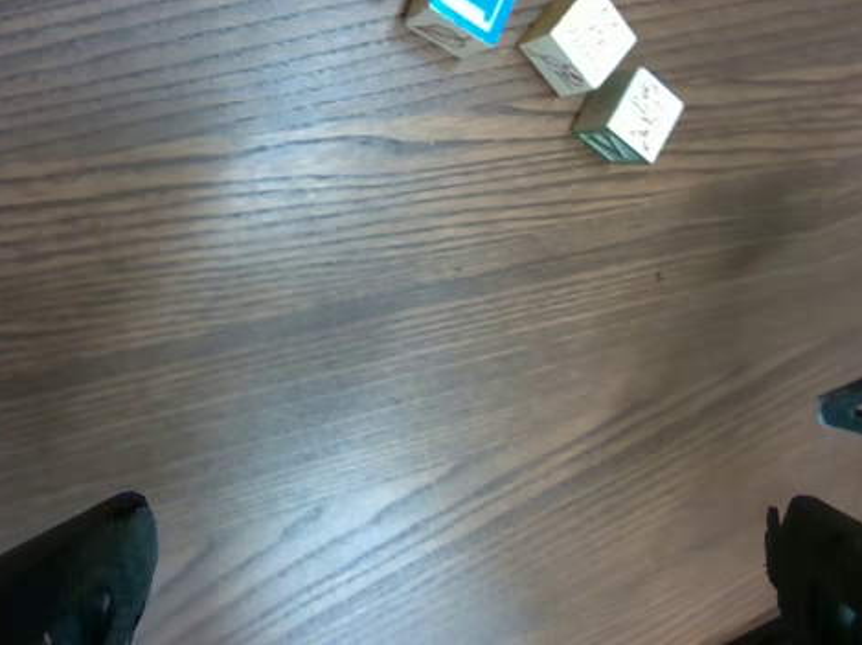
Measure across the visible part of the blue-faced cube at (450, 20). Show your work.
Physical span ≈ 3.9 cm
Edge pixels: (407, 20), (506, 20)
Span in the image = 506 - 407 = 99 px
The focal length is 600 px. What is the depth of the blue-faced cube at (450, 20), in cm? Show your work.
Distance = focal length * physical span / span in the image = 600 * 3.9 / 99 = 23.6 cm
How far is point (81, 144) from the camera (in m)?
0.208
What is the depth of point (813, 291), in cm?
36.7
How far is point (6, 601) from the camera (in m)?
0.064
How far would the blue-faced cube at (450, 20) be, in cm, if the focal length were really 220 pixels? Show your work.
Distance = focal length * physical span / span in the image = 220 * 3.9 / 99 = 8.7 cm
